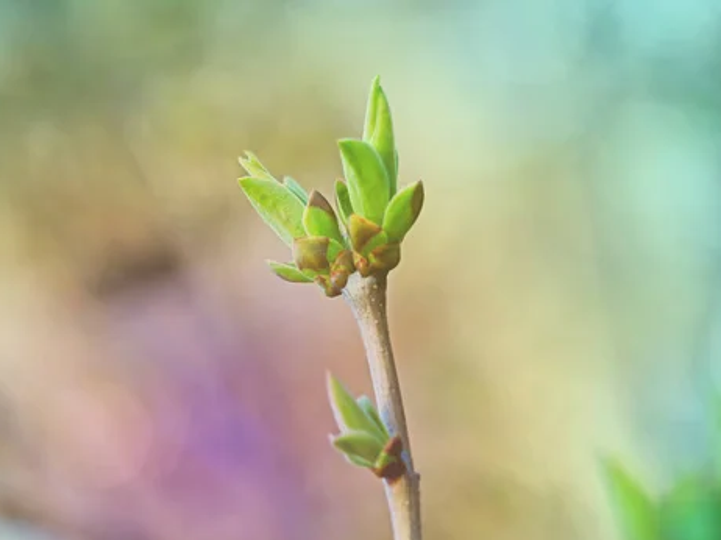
width (the green bud located at (381,131)) (m) ... 0.004
